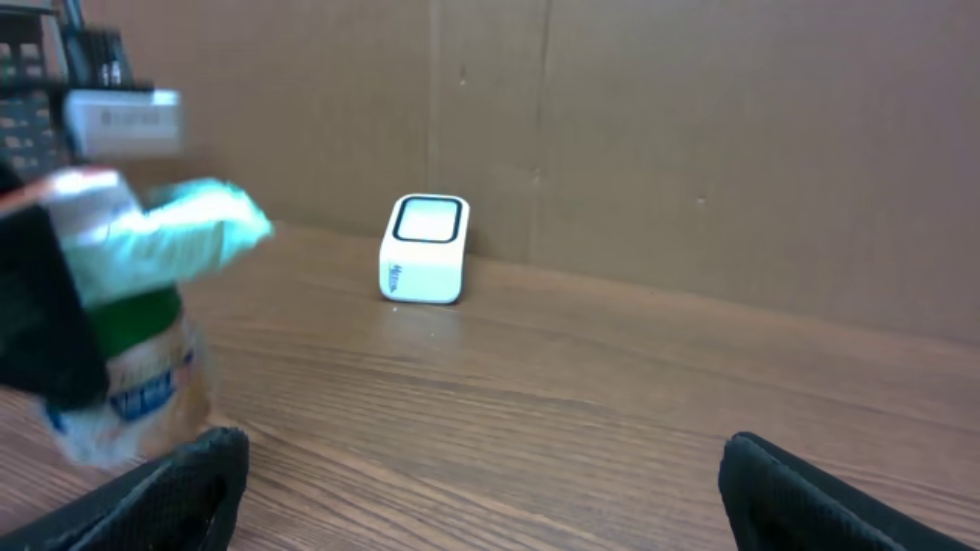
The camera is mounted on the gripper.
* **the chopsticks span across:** Chopsticks not found
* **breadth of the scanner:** 9.1 cm
